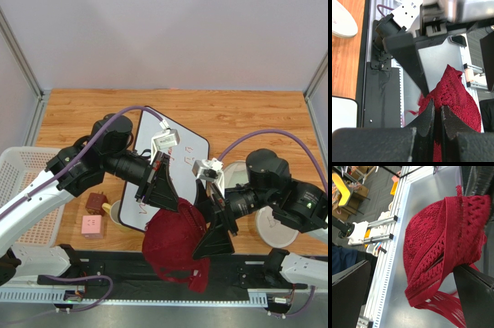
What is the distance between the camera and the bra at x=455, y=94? 13.5 cm
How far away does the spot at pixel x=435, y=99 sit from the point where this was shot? 13.1 cm
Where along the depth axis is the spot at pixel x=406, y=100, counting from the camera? 54.4 cm
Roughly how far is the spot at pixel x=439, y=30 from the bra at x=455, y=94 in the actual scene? 6.7 cm
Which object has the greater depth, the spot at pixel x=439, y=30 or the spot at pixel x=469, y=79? The spot at pixel x=469, y=79
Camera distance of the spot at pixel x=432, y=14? 11.4 cm
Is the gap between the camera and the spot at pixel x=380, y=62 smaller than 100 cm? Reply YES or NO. YES
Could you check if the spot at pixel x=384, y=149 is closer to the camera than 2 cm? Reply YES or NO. NO
